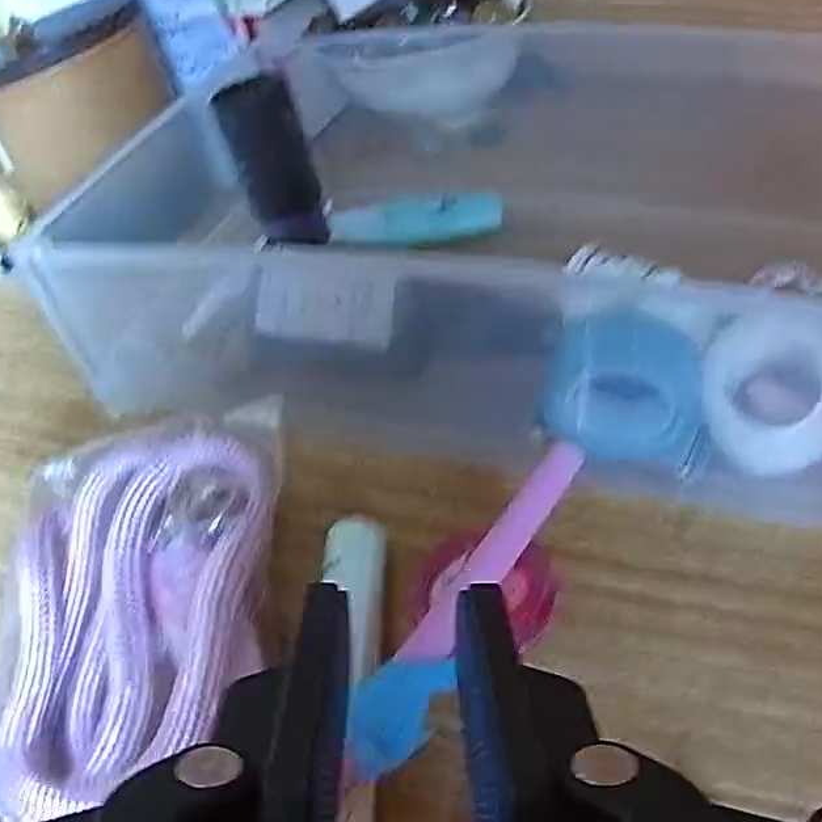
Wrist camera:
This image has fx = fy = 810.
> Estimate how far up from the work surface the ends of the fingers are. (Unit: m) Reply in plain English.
The drop is 0.061 metres.
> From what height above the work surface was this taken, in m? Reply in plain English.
The camera is at 0.175 metres.
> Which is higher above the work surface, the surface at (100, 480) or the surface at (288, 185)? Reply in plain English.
It's the surface at (288, 185).
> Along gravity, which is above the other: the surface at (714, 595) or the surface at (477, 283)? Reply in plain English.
The surface at (477, 283) is higher.
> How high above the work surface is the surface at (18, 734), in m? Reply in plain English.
It's 0.022 metres up.
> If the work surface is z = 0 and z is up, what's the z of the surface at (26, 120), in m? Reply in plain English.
Its height is 0.085 metres.
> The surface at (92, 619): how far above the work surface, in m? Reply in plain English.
It's 0.019 metres up.
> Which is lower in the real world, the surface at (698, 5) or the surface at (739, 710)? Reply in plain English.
The surface at (739, 710) is lower.
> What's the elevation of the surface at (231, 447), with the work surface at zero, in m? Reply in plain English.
Its height is 0.027 metres.
